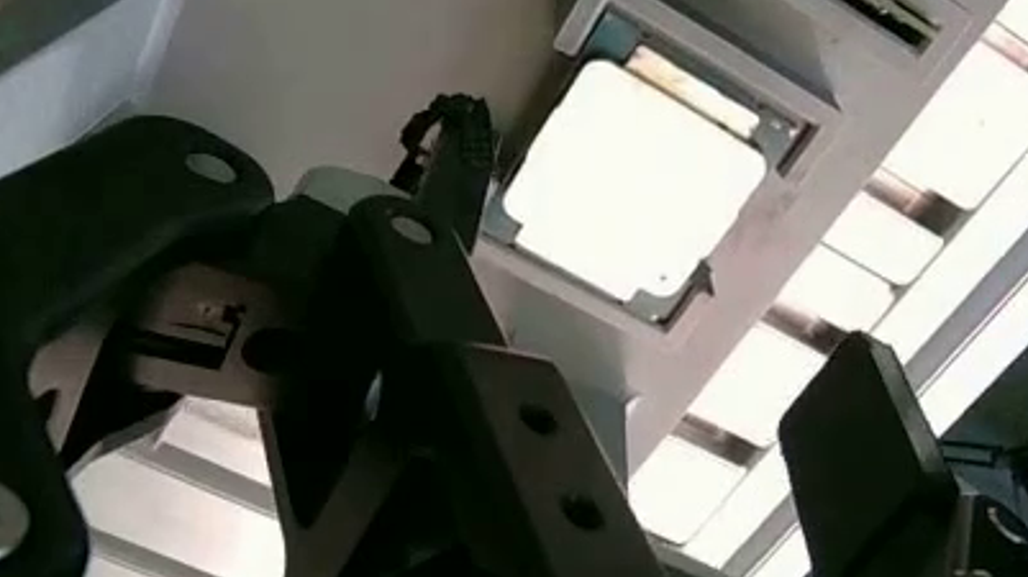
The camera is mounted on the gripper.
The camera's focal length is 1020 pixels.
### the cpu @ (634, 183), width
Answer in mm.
43 millimetres.

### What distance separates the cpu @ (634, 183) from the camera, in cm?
20.4 centimetres.

